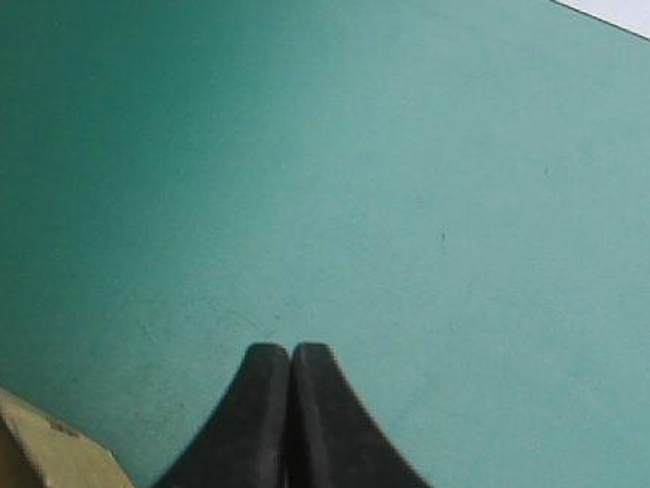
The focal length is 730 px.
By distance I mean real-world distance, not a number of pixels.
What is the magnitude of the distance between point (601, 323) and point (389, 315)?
131mm

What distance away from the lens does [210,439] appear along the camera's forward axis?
89mm

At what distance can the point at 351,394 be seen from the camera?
0.102m

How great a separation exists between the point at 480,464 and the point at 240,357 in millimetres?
144

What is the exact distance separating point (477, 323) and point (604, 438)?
9.2cm

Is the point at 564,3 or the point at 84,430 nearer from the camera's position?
the point at 84,430

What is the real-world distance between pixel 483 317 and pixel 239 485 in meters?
0.387

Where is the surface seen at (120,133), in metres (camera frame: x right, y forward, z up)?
(-0.128, 0.450, 0.069)

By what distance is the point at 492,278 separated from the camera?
0.461 meters

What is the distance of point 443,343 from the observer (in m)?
0.441

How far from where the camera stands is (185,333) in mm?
415

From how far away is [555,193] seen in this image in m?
0.488

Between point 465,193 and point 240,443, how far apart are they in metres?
0.406

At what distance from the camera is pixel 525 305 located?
1.505 ft

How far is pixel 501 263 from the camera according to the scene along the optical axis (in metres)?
0.465

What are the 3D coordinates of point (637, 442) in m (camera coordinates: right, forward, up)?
(0.176, 0.441, -0.112)

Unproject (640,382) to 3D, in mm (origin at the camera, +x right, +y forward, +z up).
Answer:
(184, 454, -81)

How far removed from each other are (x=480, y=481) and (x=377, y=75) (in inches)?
10.24

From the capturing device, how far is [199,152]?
45.5 centimetres
